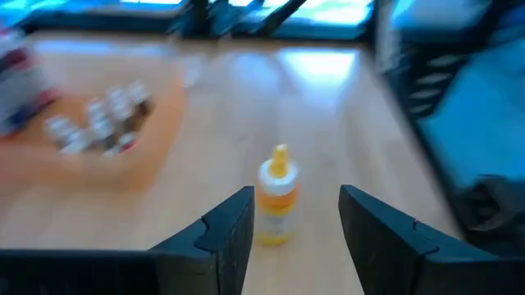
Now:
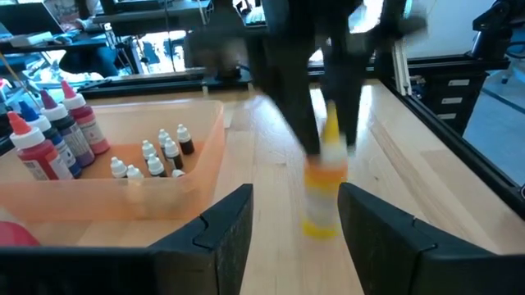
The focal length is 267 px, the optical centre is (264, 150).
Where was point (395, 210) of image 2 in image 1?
on the gripper
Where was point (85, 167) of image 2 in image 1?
[30, 117]
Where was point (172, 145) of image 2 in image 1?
[124, 106]
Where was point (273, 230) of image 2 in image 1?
hidden
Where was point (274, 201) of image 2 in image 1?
[225, 178]
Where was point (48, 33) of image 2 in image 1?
out of view
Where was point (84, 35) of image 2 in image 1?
out of view
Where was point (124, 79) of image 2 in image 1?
[80, 11]
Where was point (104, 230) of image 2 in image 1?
[42, 196]
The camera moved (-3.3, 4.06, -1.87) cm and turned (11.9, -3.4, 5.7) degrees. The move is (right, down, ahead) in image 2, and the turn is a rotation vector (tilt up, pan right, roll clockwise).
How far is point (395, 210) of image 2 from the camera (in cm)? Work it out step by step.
Same point in image 1: it moves with the camera, so can't triangulate
Estimated depth ≈ 8.0 cm
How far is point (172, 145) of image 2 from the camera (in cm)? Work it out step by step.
Same point in image 1: (124, 106)
Lens distortion: small
Corrected for the turn = (124, 106) rotated by (-11.9, 3.4, -5.7) degrees = (144, 175)
Disparity in y = 175 − 145 = 30 px
Pixels from centre = 175 − 150 = 25 px
Depth = (focal length × move down − pixels from centre × move ahead) ÷ disparity = (267 × 4.06 − 25 × (-1.87)) ÷ 30 = (1084.02 − (-46.75)) ÷ 30 = 1130.77 ÷ 30 = 37.7 cm
